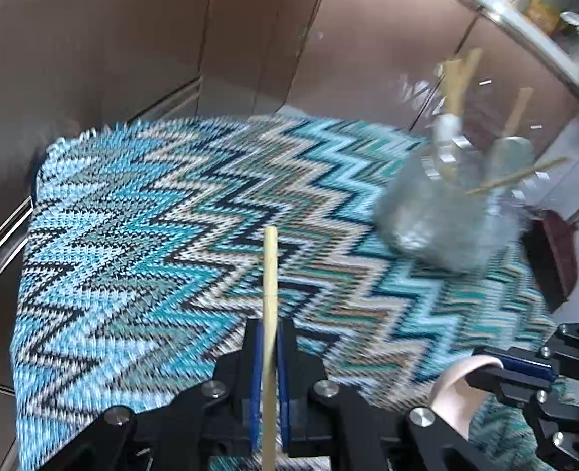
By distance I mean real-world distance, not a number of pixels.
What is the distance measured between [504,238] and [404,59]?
78.2 cm

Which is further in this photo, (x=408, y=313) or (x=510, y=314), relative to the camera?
(x=510, y=314)

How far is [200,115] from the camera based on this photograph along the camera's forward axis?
53.7 cm

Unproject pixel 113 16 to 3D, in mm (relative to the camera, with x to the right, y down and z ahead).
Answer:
(-172, -225, 219)

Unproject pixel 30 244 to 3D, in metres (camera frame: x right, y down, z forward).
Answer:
(-0.225, 0.006, 0.201)

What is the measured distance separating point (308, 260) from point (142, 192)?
0.537 feet

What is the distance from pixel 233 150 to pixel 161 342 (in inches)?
8.29

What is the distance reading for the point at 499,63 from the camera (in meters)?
0.67

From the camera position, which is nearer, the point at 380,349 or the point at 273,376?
the point at 273,376

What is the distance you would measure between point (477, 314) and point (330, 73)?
2.942 feet

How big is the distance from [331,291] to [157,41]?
13.96 inches

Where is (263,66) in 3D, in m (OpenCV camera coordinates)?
(-0.060, -0.421, 0.694)

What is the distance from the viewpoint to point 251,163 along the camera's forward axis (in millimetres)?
318

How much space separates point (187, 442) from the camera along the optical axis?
0.178 ft

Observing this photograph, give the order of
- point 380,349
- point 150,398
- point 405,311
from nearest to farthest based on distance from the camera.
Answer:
point 150,398 < point 380,349 < point 405,311

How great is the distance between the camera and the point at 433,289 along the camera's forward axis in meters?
0.29

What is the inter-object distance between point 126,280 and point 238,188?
0.14 metres

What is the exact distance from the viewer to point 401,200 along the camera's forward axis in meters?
0.27

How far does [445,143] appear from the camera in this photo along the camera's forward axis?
227mm

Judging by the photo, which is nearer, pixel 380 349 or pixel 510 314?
pixel 380 349

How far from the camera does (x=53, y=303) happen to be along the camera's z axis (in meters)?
0.18

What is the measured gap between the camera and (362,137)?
1.327ft

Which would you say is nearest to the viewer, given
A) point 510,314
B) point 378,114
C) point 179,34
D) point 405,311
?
point 405,311
